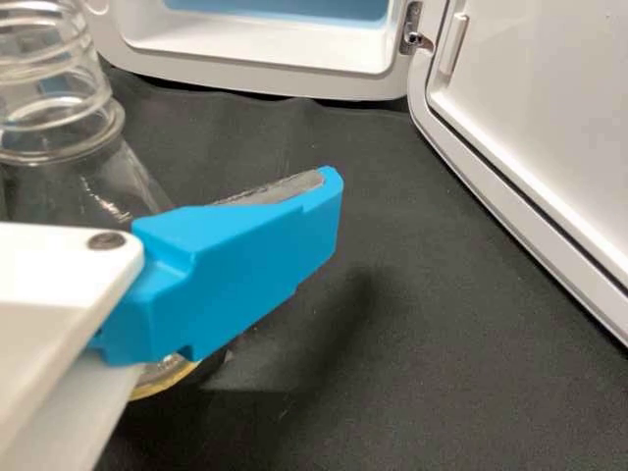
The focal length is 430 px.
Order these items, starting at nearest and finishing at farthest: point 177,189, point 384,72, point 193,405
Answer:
1. point 193,405
2. point 177,189
3. point 384,72

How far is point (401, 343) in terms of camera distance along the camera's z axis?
7.61 inches

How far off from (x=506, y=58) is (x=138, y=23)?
0.284 meters

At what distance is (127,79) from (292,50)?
0.452 ft

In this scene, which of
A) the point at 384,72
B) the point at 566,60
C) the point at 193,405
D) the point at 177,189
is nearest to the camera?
the point at 193,405

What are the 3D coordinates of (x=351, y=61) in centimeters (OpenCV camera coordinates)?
(3.3, -13.7, 33.7)

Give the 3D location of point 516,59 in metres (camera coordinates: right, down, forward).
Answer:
(0.106, -0.091, 0.221)

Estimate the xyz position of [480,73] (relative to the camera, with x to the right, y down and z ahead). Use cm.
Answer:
(9.8, -9.4, 24.8)

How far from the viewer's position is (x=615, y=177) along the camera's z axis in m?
0.181

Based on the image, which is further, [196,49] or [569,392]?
[196,49]

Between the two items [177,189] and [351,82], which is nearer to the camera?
[177,189]

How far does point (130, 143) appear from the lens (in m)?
0.296

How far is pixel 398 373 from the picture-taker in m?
0.183

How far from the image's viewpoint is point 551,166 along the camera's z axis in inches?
8.31

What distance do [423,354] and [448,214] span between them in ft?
0.325

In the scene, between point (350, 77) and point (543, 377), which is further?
point (350, 77)

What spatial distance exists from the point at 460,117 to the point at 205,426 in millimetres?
224

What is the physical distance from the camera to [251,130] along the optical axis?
313mm

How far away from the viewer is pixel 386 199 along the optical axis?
0.263m

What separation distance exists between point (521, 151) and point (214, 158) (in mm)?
186

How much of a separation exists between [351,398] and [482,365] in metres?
0.060

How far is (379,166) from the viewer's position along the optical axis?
0.288 metres

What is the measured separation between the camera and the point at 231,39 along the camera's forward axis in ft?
1.165
